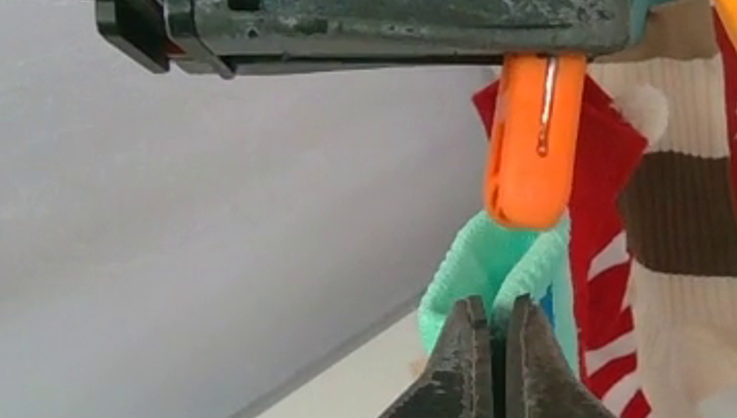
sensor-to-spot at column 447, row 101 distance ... 81.6 centimetres
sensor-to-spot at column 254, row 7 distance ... 15.9 centimetres
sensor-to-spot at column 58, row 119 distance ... 61.9 centimetres
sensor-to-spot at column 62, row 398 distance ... 68.0 centimetres
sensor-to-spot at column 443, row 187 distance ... 84.7 centimetres
